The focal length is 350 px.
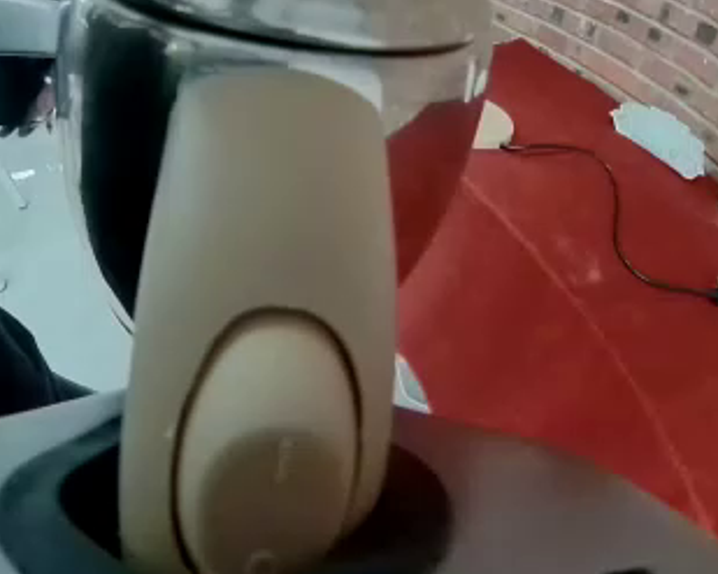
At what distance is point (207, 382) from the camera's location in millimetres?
56

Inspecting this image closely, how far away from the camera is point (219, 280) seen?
57 millimetres

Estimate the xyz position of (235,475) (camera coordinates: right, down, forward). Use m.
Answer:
(-0.019, 0.033, 0.057)

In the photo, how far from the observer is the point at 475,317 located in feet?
1.34

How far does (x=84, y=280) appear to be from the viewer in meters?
1.01

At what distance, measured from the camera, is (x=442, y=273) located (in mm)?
438

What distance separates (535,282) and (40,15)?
0.49m

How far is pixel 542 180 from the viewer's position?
1.653 ft

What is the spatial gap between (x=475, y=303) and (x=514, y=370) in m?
0.08

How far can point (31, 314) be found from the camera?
89.3 cm

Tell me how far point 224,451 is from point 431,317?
1.197 ft

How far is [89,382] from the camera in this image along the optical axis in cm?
86.5

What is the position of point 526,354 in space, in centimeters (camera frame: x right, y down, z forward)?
(17.8, 7.3, 39.1)

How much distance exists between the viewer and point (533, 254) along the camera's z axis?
16.56 inches

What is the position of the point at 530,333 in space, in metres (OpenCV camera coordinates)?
(0.187, 0.053, 0.400)

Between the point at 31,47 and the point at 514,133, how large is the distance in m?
0.65

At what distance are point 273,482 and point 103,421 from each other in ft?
0.12
